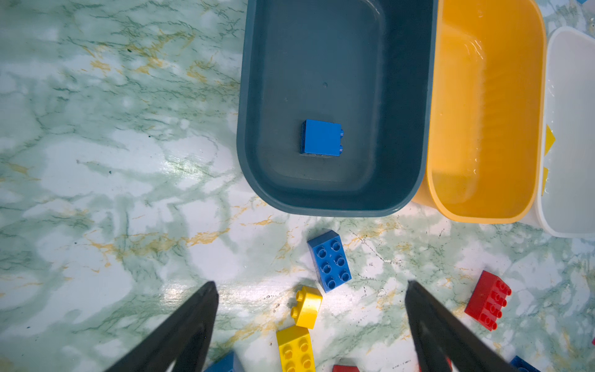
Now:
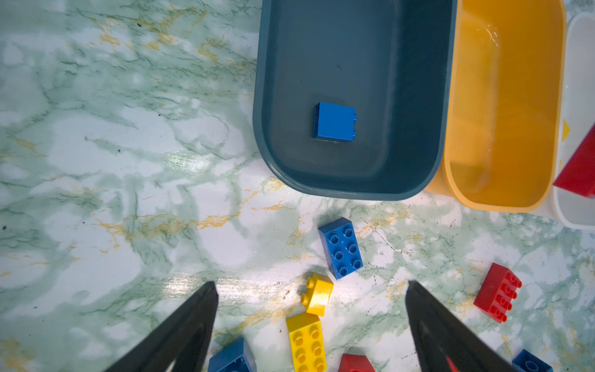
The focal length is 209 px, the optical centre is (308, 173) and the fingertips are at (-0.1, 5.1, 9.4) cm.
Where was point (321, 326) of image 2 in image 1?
[310, 338]
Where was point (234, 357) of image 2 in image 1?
[224, 371]
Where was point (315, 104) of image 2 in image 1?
[301, 120]
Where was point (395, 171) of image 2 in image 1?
[380, 186]
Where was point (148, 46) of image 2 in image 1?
[138, 70]
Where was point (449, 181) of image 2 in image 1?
[433, 196]
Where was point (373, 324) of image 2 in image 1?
[363, 335]
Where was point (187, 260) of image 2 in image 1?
[178, 277]
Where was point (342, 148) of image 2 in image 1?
[330, 163]
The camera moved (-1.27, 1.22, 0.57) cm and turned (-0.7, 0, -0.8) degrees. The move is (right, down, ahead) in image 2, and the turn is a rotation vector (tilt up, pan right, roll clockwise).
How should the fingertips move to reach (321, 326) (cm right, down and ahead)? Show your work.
Same point in image 1: (310, 338)
Lens distortion: small
Corrected for the turn = (310, 338) rotated by (0.7, 0, 0.8) degrees = (308, 334)
Disparity in x = 308 - 321 = -13 px
Pixels from centre = 308 - 308 = 0 px
Depth = (focal length × move right - pixels from centre × move ahead) / disparity = (209 × (-1.27) - 0 × 0.57) / (-13) = (-265.43 - 0) / (-13) = -265.43 / (-13) = 20.4 cm
Right of the camera ≈ 1.2 cm
Down from the camera ≈ 14.0 cm
From the fingertips = (right, down, depth) - fingertips = (1.2, 14.0, 20.4) - (-0.1, 5.1, 9.4) = (1.3, 8.9, 11.0) cm
Between the fingers? no
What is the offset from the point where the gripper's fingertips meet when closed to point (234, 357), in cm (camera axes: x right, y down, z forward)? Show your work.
Same point in image 1: (224, 371)
Lens distortion: small
Corrected for the turn = (224, 371) rotated by (0.7, 0, 0.8) degrees = (222, 365)
Disparity in x = 222 - 234 = -12 px
Pixels from centre = 222 - 308 = -86 px
Depth = (focal length × move right - pixels from centre × move ahead) / disparity = (209 × (-1.27) - (-86) × 0.57) / (-12) = (-265.43 - (-49.02)) / (-12) = -216.41 / (-12) = 18.0 cm
Right of the camera ≈ -6.5 cm
Down from the camera ≈ 14.9 cm
From the fingertips = (right, down, depth) - fingertips = (-6.5, 14.9, 18.0) - (-0.1, 5.1, 9.4) = (-6.4, 9.8, 8.6) cm
Between the fingers? no
